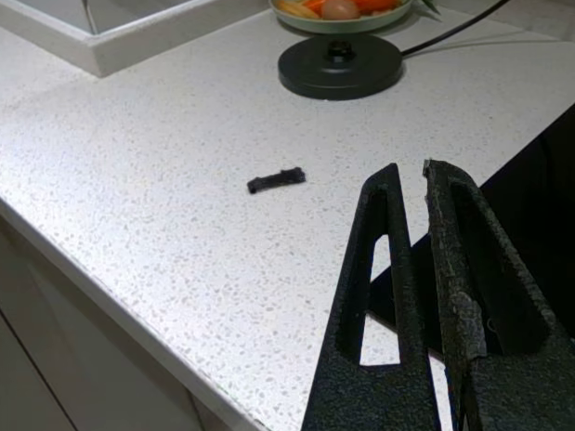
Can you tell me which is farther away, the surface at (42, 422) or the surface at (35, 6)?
The surface at (42, 422)

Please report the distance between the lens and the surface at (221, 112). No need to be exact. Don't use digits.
Sixty-four centimetres

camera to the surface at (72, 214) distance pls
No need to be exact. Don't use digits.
Fifty-three centimetres

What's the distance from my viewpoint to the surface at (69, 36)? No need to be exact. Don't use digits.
Seventy-three centimetres

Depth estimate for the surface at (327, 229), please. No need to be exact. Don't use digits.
Forty-seven centimetres

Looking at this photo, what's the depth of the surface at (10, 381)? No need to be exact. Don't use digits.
Eighty-seven centimetres

